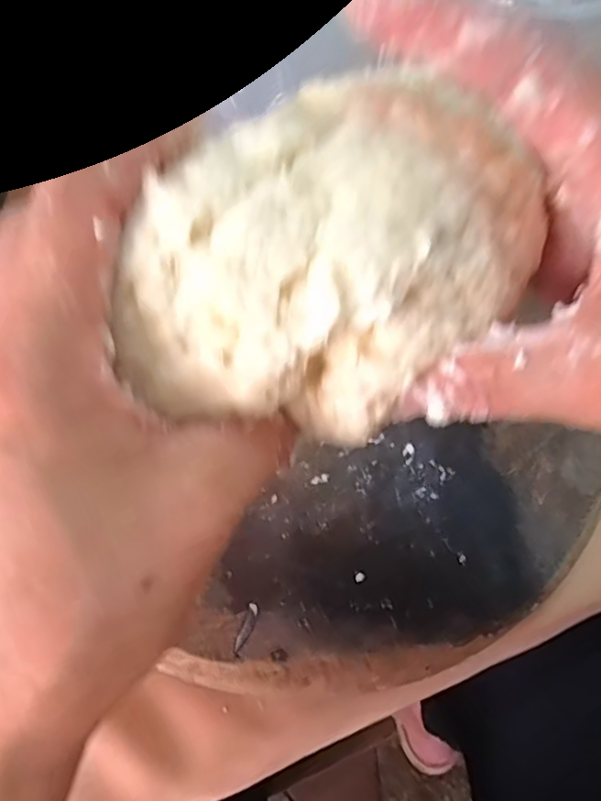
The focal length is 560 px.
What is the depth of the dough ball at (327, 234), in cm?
13.1
